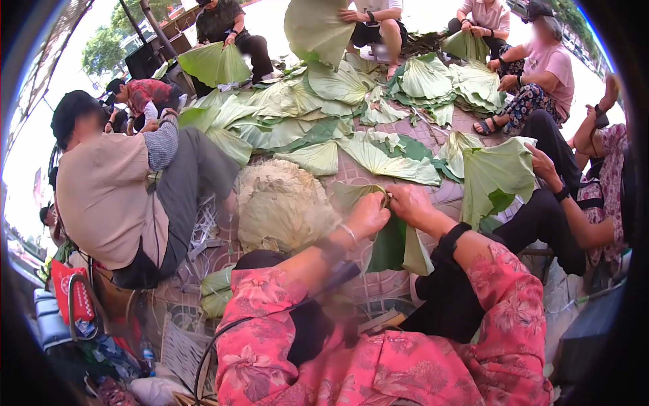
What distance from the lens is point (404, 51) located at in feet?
3.85

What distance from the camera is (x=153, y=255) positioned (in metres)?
0.44

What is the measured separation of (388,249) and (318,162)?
566 mm

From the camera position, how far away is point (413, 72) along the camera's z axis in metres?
0.96

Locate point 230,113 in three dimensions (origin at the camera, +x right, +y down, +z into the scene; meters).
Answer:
(-0.404, -0.369, 0.833)

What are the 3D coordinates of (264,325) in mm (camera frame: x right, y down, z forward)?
(-74, 175, 233)

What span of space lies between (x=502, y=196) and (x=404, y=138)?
1.766 ft

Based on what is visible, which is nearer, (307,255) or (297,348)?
(307,255)

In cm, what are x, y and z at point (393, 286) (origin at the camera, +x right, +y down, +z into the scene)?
(26.3, 32.4, 65.3)

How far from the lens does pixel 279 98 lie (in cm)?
103.0

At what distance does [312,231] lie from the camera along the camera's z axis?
76.4 centimetres

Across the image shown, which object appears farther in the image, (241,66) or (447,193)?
(241,66)

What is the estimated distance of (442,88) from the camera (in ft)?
3.02

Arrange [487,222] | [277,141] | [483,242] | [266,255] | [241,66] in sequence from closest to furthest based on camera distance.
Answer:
[483,242]
[266,255]
[487,222]
[277,141]
[241,66]

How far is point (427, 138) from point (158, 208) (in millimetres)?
1147

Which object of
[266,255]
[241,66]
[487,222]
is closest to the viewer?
[266,255]

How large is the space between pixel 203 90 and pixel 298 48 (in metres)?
0.86

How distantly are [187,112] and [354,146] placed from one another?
30.64 inches

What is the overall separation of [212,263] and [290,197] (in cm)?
47.5

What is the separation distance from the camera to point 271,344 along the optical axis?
0.20m

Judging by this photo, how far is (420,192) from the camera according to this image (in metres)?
0.37

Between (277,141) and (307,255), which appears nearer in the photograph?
(307,255)

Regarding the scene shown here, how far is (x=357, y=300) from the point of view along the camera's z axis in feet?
2.17
